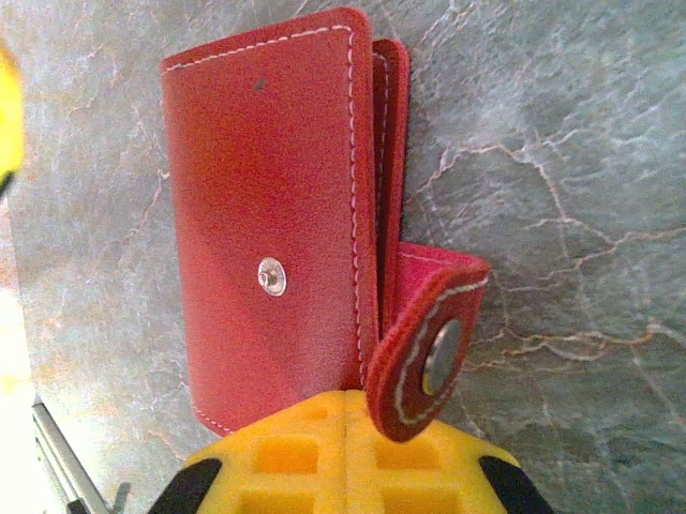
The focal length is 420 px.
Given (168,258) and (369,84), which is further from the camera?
(168,258)

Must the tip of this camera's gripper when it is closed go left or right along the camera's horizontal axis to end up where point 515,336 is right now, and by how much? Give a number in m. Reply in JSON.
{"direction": "right", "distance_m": 0.030}

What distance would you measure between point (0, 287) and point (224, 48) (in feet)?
1.924

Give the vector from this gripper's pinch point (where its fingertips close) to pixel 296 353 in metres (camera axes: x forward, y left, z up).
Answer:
(0.001, 0.012, 0.013)

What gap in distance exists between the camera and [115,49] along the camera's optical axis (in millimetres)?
194

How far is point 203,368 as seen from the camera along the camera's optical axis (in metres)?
0.121

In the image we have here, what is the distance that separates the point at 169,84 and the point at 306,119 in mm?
48

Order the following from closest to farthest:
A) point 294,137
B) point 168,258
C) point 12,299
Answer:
point 294,137, point 168,258, point 12,299

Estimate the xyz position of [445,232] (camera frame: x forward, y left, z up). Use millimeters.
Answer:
(83, -19, 4)

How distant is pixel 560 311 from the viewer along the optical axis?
0.069 meters

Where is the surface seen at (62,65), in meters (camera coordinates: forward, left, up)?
(0.257, 0.176, 0.116)

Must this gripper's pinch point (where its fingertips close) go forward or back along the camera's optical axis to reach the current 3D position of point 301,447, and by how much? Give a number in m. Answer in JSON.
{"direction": "back", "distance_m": 0.022}

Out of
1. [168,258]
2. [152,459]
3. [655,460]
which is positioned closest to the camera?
[655,460]

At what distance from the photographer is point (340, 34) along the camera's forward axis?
0.074 meters

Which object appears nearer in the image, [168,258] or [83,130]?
[168,258]

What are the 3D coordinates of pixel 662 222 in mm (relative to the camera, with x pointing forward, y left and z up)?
(58, -44, 4)

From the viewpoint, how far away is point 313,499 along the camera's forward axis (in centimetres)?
5.6

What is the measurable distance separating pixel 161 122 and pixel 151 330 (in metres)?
0.100

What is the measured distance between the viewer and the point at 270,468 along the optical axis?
0.238ft

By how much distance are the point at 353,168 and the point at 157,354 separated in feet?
0.553

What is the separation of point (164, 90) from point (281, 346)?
73mm

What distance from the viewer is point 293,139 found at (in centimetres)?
8.4

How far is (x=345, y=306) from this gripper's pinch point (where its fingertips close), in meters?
0.026

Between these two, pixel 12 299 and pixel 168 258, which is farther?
pixel 12 299

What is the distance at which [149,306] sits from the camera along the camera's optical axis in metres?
0.201

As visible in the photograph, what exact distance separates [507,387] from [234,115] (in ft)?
0.262

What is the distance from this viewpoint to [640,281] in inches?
2.40
